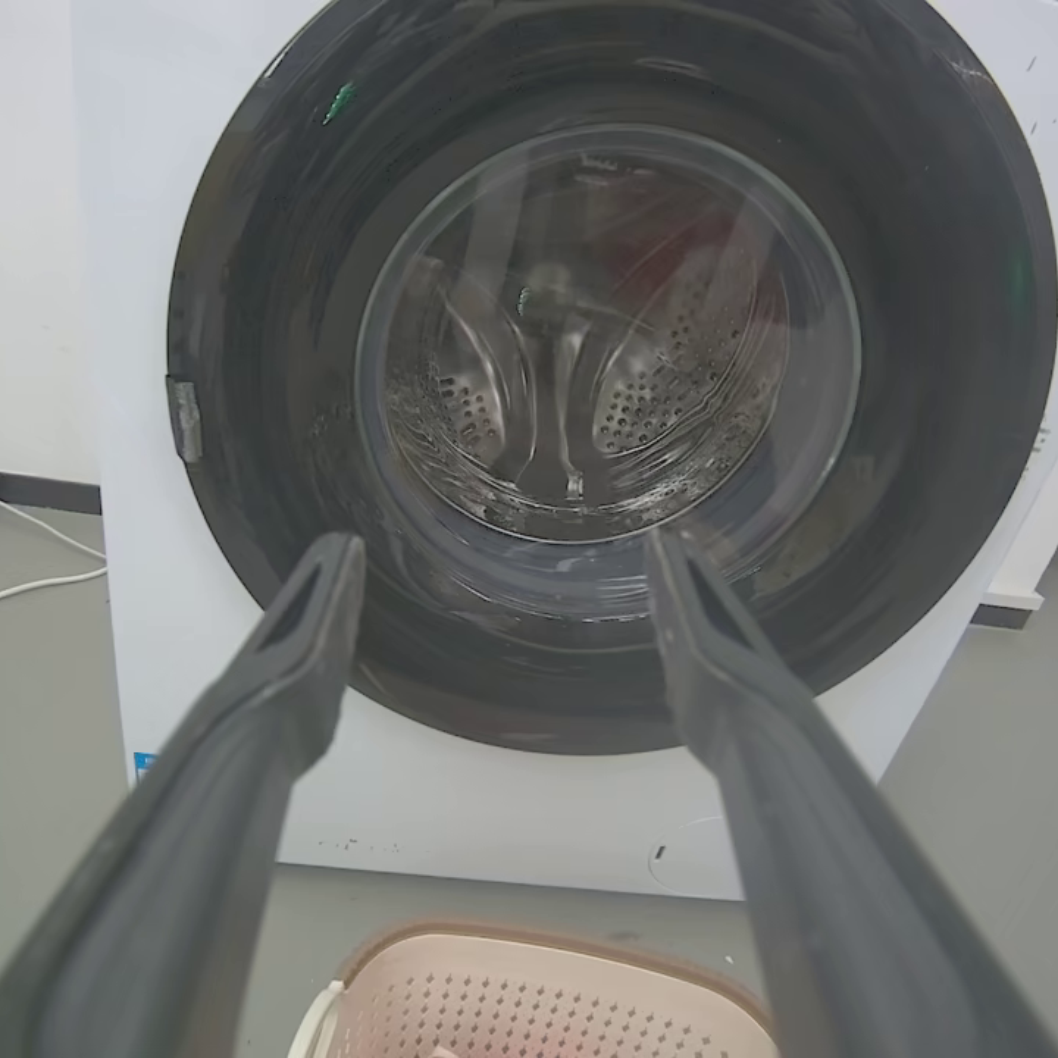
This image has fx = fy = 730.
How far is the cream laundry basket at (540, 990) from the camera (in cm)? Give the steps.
Real size ≈ 26.1 cm
Edge pixels: (326, 990), (742, 990)
Size in the image = 742 - 326 = 416 px
Distance = focal length × real size / size in the image = 730 × 26.1 / 416 = 45.8 cm
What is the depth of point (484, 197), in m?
0.398
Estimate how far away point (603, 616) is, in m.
0.514
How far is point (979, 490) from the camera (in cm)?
42.5
